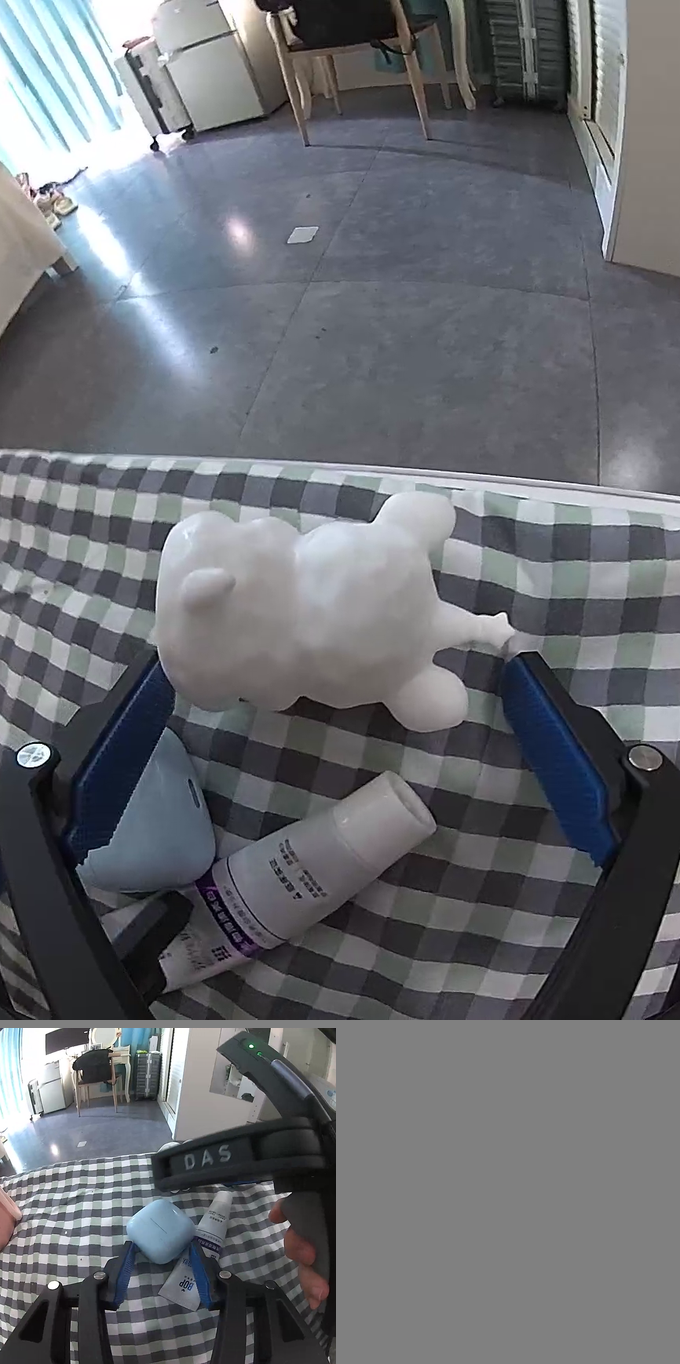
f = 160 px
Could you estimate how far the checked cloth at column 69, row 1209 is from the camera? 13.8 cm
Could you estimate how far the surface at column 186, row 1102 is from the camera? 97.3 cm
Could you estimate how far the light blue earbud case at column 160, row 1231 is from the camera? 11.6 cm
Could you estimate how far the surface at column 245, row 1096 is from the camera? 96.4 cm
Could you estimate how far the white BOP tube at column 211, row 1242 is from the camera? 12.5 cm
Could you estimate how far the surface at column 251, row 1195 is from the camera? 17.6 cm
